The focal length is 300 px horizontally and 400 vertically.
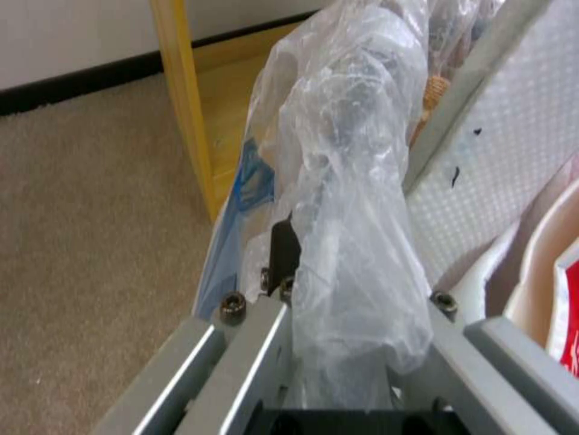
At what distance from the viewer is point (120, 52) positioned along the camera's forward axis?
29.94 inches

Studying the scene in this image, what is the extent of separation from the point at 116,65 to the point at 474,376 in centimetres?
91.6

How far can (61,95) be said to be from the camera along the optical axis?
73.6 cm

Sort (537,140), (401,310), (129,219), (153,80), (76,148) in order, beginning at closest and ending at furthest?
(401,310)
(537,140)
(129,219)
(76,148)
(153,80)

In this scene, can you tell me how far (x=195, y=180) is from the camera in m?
0.63

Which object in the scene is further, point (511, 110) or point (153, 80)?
point (153, 80)

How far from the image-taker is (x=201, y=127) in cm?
45.3

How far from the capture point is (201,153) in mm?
479

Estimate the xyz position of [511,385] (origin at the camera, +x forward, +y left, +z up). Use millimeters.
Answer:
(72, -55, -32)

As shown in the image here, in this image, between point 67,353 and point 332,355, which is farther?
point 67,353

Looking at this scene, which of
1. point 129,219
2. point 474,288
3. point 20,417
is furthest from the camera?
point 129,219

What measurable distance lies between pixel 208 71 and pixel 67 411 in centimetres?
55.7

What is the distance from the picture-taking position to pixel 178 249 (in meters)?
0.54

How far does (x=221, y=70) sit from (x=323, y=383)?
70.4 centimetres

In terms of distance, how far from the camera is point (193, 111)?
1.412 feet

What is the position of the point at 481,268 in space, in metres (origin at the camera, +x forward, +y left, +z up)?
(0.133, -0.087, -0.018)

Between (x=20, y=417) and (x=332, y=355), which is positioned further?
(x=20, y=417)

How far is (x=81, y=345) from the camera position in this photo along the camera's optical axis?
0.45 metres

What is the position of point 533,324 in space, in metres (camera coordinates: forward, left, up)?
(0.130, -0.108, -0.036)

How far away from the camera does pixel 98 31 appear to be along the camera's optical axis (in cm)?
71.5

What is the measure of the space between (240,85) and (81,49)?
0.41 meters

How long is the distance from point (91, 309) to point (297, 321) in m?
0.52
